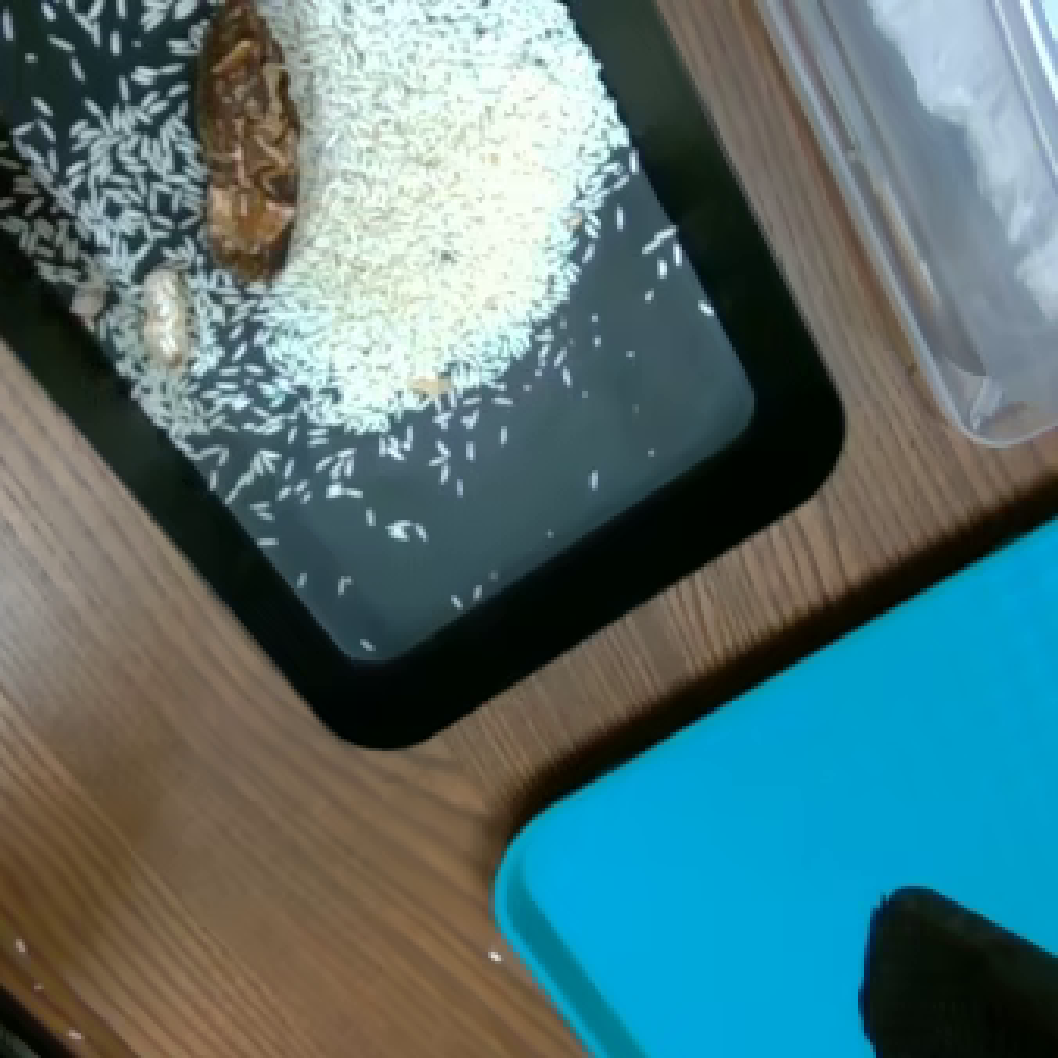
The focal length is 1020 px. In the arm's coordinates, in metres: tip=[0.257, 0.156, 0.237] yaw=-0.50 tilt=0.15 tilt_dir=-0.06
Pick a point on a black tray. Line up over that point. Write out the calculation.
Black tray: pixel (699, 424)
Where the gripper would land: (282, 380)
Error right in the image ≈ 0.136 m
Error up in the image ≈ -0.018 m
Image right, in the arm's axes = (cos(yaw), sin(yaw)) = (cos(-0.50), sin(-0.50)) = (0.878, -0.479)
Image up, in the arm's axes = (-sin(yaw), cos(yaw)) = (0.479, 0.878)
Move = error right × image right + error up × image up = 0.136 × (0.878, -0.479) + (-0.018) × (0.479, 0.878) = (0.111, -0.081) m
Goal = tip + move = (0.257, 0.156) + (0.111, -0.081) = (0.368, 0.075) m
Distance to move = √(0.111² + (-0.081)²) = 0.137 m
Lined up to begin with (within 0.02 m)? 0.137 ≥ 0.02, so no
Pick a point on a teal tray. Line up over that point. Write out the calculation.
Teal tray: pixel (1012, 752)
Where the gripper would land: (282, 380)
Error right in the image ≈ 0.289 m
Error up in the image ≈ -0.159 m
Image right, in the arm's axes = (cos(yaw), sin(yaw)) = (cos(-0.50), sin(-0.50)) = (0.878, -0.479)
Image up, in the arm's axes = (-sin(yaw), cos(yaw)) = (0.479, 0.878)
Move = error right × image right + error up × image up = 0.289 × (0.878, -0.479) + (-0.159) × (0.479, 0.878) = (0.178, -0.278) m
Goal = tip + move = (0.257, 0.156) + (0.178, -0.278) = (0.435, -0.122) m
Distance to move = √(0.178² + (-0.278)²) = 0.330 m
Lined up to begin with (within 0.02 m)? 0.330 ≥ 0.02, so no
